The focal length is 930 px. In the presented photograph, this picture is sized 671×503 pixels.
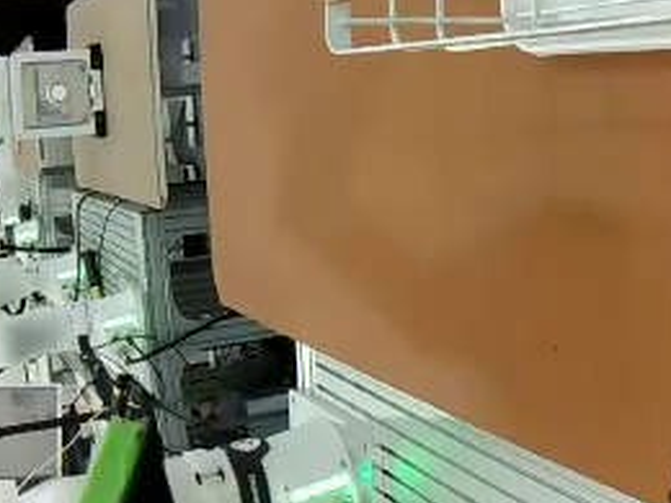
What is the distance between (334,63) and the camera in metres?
0.874

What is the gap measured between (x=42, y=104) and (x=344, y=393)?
1.793 meters

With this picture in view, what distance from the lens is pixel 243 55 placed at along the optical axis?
1.091 metres

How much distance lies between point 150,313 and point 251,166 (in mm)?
1164

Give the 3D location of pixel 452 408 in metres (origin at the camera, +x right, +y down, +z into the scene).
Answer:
(0.092, 0.126, 0.734)

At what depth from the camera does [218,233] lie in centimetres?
123.4

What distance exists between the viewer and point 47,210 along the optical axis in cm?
343.9

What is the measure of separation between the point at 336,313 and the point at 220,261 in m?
0.361

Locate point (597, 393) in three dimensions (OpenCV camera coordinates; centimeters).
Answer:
(16.4, 9.1, 56.9)

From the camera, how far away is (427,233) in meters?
0.749

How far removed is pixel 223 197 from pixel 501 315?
61.4 cm

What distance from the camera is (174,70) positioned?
215.1 cm

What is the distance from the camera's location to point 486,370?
0.687 meters

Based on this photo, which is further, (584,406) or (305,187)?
(305,187)

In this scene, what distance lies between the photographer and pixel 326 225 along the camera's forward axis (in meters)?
0.923

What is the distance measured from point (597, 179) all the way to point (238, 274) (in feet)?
2.270

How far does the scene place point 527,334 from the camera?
0.632 m

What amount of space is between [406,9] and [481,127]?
0.477ft

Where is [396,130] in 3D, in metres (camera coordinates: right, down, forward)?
(0.050, -0.102, 0.781)
